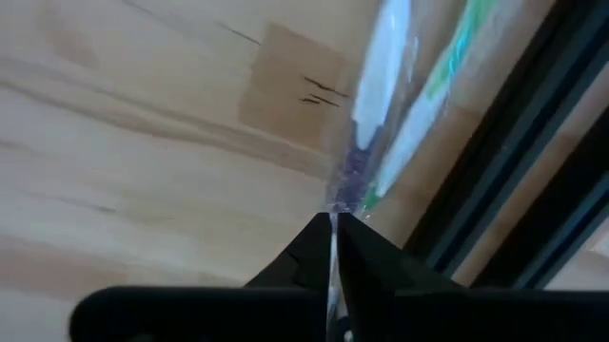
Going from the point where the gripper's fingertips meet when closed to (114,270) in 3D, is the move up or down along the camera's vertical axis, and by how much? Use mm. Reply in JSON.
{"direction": "down", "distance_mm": 34}

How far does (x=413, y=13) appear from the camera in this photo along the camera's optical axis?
11.9 centimetres

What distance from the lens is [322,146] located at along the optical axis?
5.64 inches

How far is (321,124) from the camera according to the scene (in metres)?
0.139

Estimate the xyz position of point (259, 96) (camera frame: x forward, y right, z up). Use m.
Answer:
(0.132, -0.019, 0.033)

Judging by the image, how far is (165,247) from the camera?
0.527ft

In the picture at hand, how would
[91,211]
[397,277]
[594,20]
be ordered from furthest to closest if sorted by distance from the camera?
1. [91,211]
2. [594,20]
3. [397,277]

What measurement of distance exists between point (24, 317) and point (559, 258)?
294 mm

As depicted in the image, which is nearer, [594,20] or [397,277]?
[397,277]

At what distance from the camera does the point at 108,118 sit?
5.21 inches

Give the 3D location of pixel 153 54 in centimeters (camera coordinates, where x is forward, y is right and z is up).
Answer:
(12.3, -6.1, 4.8)

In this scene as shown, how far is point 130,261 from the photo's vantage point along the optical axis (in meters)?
0.163

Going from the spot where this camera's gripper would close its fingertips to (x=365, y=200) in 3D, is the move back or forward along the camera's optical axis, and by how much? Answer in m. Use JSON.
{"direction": "forward", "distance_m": 0.042}

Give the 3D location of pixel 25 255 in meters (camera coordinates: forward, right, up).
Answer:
(0.157, -0.144, -0.042)

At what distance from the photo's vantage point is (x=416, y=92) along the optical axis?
132 millimetres

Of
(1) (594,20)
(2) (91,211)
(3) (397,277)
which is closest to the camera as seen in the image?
(3) (397,277)

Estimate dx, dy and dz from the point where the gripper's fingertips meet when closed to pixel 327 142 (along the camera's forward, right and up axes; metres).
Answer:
(0.033, 0.000, 0.033)

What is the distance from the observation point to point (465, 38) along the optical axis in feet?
0.402

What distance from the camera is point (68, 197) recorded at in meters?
0.146

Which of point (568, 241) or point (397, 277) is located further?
point (568, 241)

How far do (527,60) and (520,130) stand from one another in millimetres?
30

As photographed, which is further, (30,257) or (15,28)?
(30,257)

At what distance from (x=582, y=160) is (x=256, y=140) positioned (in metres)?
0.157

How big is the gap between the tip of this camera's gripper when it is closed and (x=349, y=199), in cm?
4.4

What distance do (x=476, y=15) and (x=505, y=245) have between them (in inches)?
4.82

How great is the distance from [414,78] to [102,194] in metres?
0.153

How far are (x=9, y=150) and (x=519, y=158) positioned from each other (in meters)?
0.226
